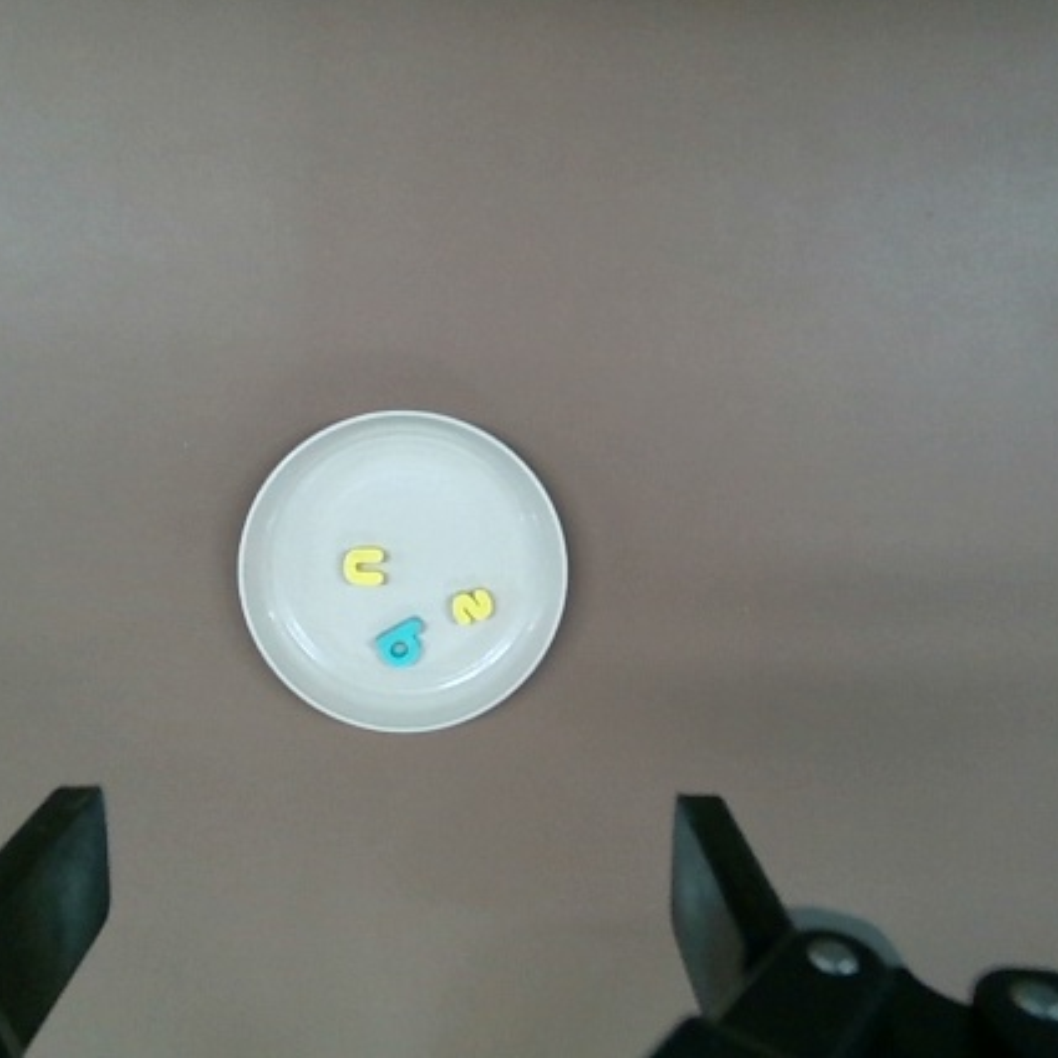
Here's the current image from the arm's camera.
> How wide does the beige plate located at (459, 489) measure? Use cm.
20.0 cm
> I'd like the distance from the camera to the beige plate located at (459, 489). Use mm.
594 mm
